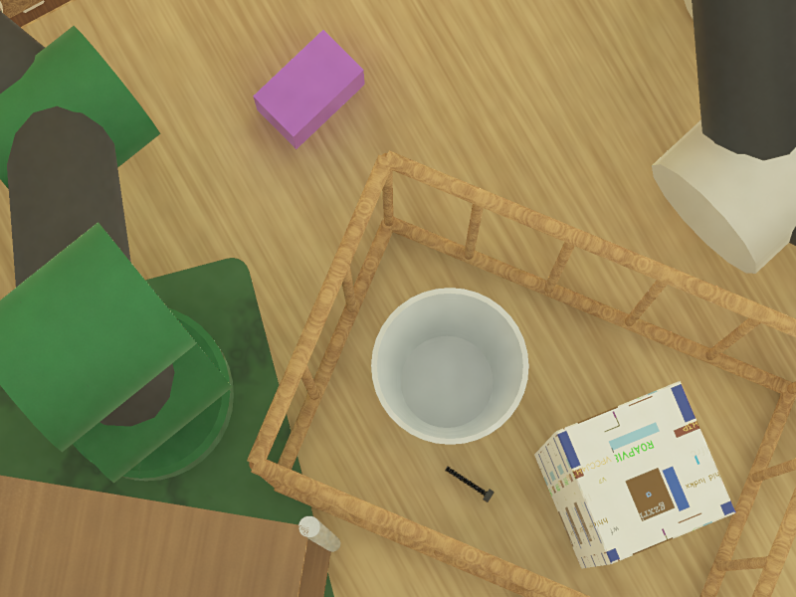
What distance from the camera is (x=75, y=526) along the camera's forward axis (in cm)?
96.2

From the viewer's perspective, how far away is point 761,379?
127.5 centimetres

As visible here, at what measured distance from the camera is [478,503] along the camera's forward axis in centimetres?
127.7

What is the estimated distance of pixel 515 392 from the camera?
1.197 metres

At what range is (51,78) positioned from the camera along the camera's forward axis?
1159 mm

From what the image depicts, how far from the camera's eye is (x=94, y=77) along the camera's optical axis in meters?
1.156

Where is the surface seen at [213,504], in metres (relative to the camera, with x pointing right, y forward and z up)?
(-0.107, 1.275, -0.120)

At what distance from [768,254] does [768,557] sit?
0.190 meters

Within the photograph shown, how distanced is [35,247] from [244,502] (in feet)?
0.875

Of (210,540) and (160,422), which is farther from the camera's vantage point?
(160,422)

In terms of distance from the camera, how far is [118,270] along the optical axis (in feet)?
3.342

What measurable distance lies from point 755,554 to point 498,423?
0.635 ft

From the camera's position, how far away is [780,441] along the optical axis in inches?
50.46

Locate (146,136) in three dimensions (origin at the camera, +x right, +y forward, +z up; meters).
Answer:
(-0.136, 1.182, 0.087)

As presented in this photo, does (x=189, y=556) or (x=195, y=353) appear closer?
(x=189, y=556)

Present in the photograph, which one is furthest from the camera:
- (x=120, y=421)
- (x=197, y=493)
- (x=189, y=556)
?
(x=197, y=493)

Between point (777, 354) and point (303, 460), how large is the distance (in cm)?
28.5
